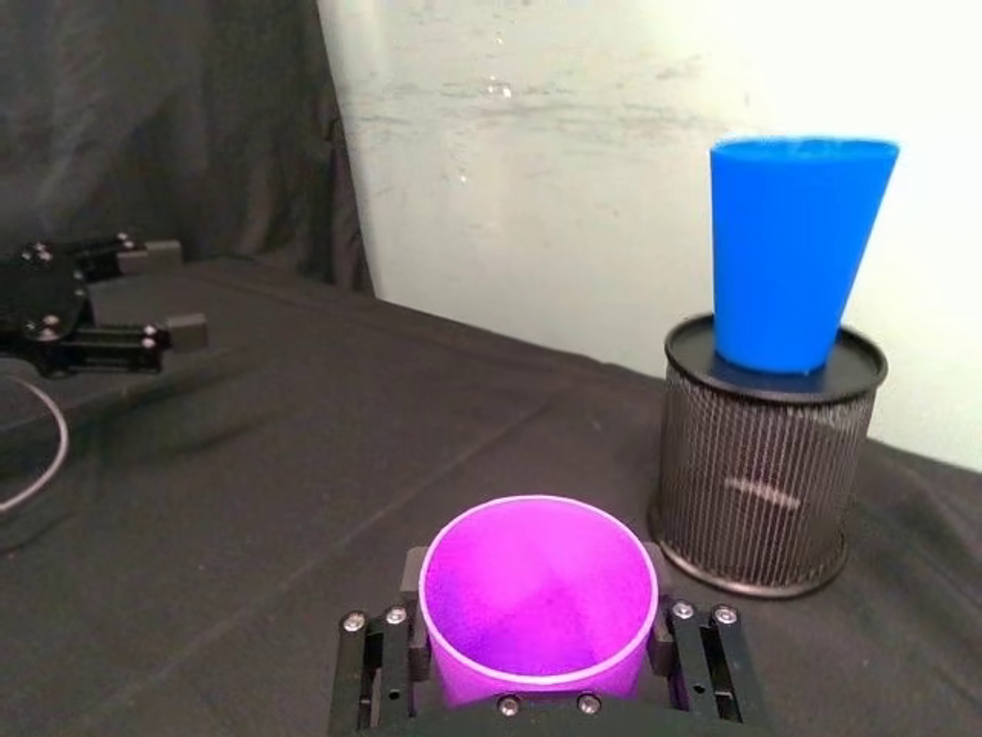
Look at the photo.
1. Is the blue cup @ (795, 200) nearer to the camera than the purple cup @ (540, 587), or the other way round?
Closer: the purple cup
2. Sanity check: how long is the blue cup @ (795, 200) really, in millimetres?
Approximately 93 millimetres.
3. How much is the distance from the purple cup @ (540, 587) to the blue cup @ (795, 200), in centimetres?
I'd say 15.0 centimetres.
